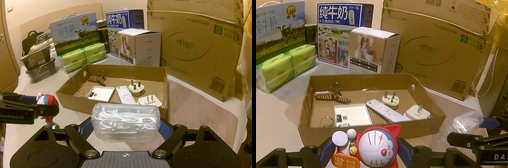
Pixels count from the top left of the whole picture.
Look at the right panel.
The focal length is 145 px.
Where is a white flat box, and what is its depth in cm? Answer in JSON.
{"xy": [353, 115], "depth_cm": 38.1}
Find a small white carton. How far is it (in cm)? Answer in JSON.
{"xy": [374, 50], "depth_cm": 41.7}
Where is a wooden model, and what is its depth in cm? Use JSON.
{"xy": [333, 95], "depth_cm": 42.5}
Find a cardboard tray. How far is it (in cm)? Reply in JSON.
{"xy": [413, 130], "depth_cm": 31.5}
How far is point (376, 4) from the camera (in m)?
0.942
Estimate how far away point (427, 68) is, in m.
0.502
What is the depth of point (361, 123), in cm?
35.9
